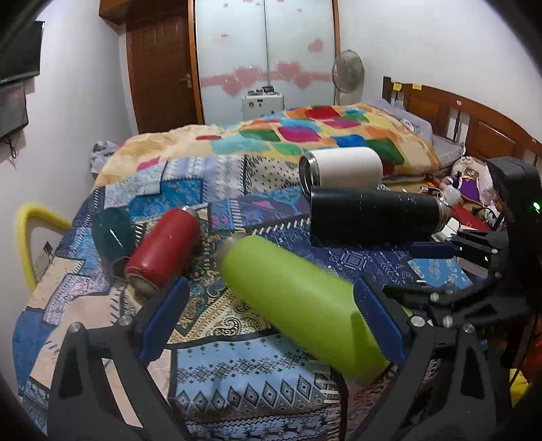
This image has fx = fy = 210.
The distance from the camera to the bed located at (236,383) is 12 cm.
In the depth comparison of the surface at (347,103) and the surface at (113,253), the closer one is the surface at (113,253).
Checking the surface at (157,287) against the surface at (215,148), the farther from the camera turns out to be the surface at (215,148).
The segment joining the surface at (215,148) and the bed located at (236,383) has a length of 59 cm.
